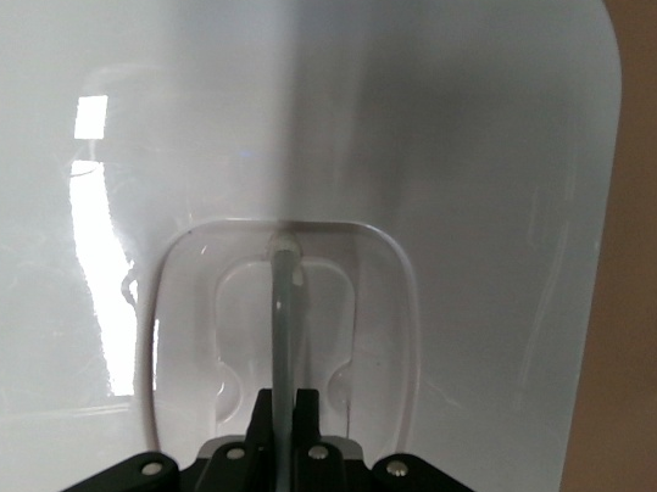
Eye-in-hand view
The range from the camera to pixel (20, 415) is 18.9 cm.
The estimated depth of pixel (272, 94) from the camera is 17.1 cm.
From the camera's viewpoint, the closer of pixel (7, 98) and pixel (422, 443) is pixel (7, 98).
